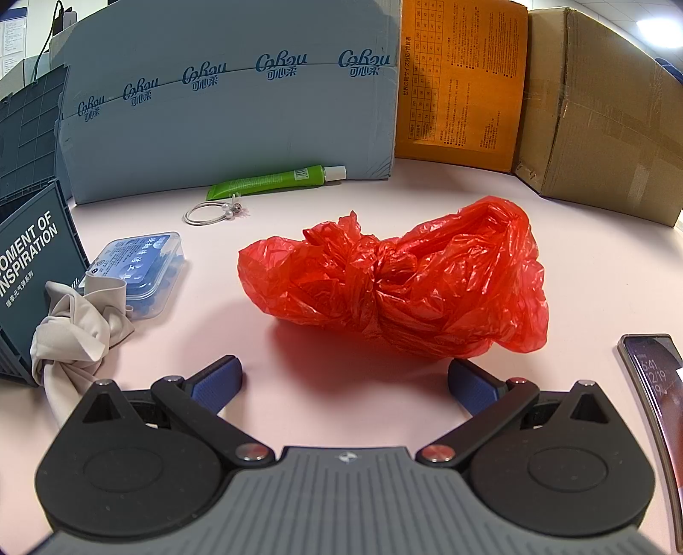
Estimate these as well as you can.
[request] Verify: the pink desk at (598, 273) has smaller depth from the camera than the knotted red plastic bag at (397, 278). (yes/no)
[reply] no
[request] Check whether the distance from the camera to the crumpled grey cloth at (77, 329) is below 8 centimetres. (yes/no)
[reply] no
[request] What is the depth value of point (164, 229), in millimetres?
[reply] 256
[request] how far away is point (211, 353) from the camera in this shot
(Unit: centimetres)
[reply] 15.0
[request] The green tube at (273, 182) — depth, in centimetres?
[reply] 31.2
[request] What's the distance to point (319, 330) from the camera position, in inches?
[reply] 6.5
